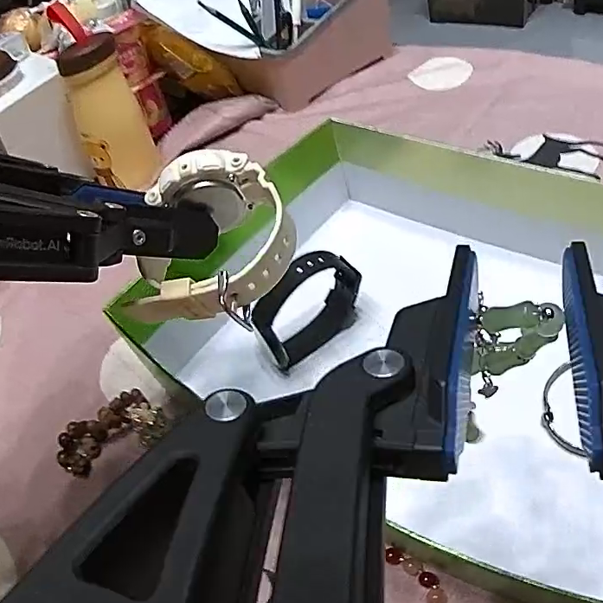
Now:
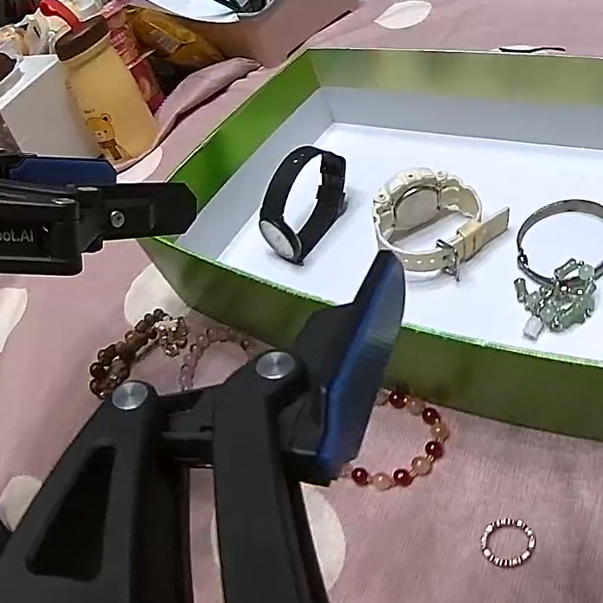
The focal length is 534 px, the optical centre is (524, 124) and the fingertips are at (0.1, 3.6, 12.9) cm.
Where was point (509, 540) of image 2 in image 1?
out of view
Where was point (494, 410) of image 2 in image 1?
[497, 587]
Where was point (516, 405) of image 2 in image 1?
[525, 596]
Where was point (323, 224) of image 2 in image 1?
[324, 334]
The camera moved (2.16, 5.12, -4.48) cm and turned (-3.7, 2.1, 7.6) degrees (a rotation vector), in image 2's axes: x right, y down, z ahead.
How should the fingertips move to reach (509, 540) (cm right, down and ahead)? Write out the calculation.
Match in image 1: out of view, so can't triangulate
Depth by eye ≈ 16.7 cm
Right of the camera ≈ -0.6 cm
Down from the camera ≈ 16.8 cm
Offset = (right, down, depth) − fingertips = (-0.6, 16.8, 16.7) − (0.1, 3.6, 12.9) = (-0.7, 13.2, 3.8) cm
Would closing now pinch that exact spot? no
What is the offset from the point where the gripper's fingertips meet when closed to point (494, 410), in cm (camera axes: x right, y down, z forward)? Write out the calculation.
Match in image 1: (497, 587)
Lens distortion: too large to triangulate
Depth by eye ≈ 20.7 cm
Right of the camera ≈ -1.3 cm
Down from the camera ≈ 12.4 cm
Offset = (right, down, depth) − fingertips = (-1.3, 12.4, 20.7) − (0.1, 3.6, 12.9) = (-1.4, 8.8, 7.8) cm
Would closing now pinch that exact spot? no
